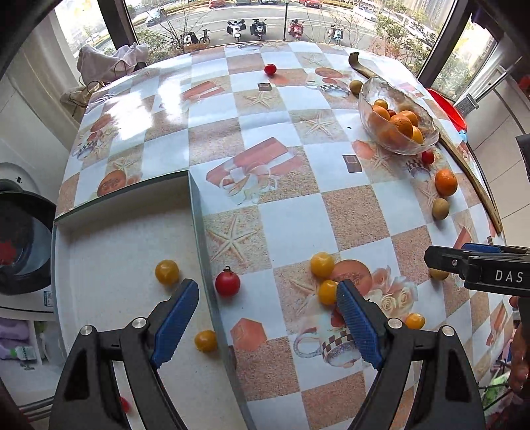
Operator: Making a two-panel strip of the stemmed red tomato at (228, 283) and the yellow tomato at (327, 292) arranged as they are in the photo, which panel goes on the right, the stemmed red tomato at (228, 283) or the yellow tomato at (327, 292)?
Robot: the yellow tomato
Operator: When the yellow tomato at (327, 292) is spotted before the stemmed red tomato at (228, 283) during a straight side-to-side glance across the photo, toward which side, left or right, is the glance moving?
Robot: left
